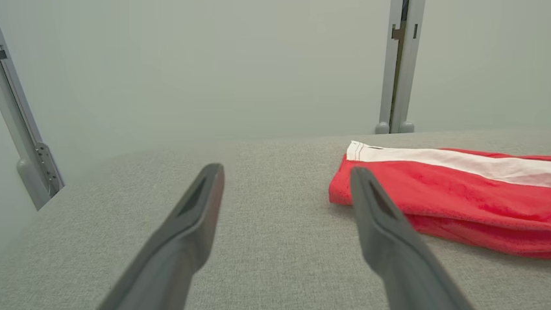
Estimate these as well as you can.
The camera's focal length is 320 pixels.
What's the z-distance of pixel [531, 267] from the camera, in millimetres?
256 mm.

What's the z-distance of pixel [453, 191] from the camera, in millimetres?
326 mm.

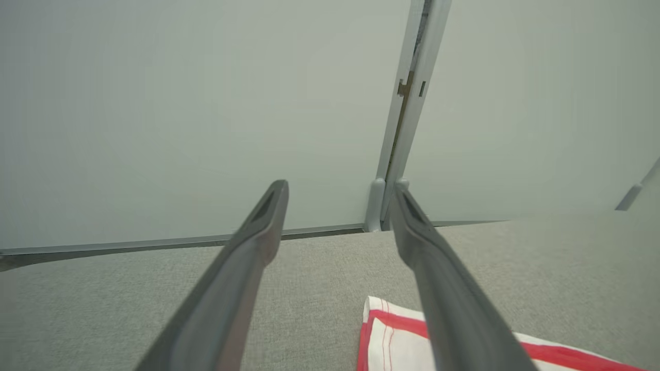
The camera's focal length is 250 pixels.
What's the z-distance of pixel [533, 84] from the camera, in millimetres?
590 mm.

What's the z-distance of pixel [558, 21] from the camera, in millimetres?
525 mm.

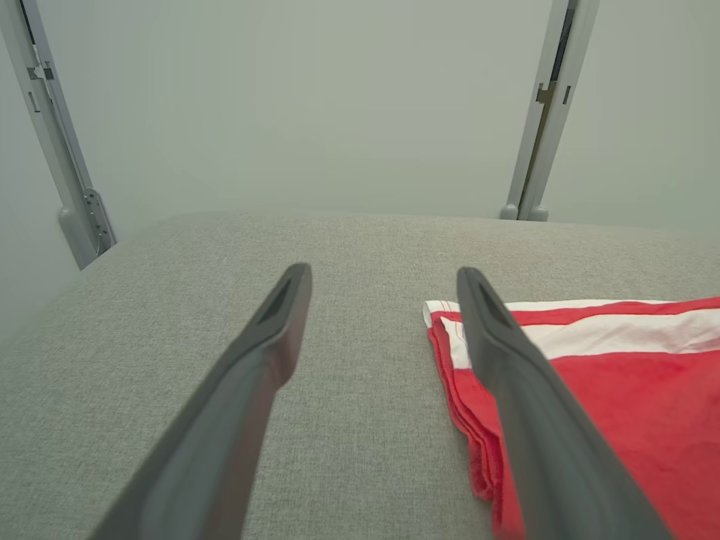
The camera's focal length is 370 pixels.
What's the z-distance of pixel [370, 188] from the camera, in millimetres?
825 mm.

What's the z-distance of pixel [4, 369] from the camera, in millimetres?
264 mm.

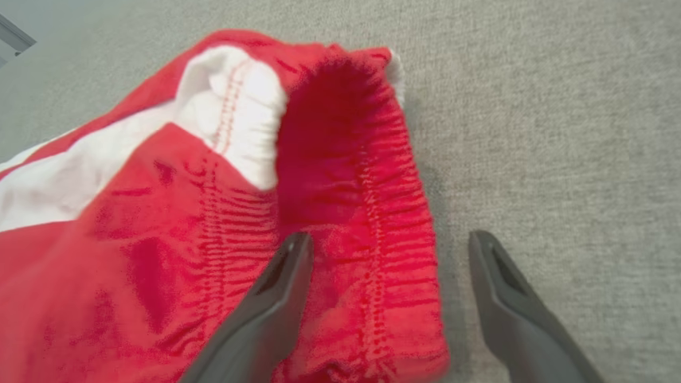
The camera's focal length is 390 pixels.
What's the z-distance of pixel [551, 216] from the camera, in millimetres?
98 mm.

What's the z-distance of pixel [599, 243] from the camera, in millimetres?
90 mm.

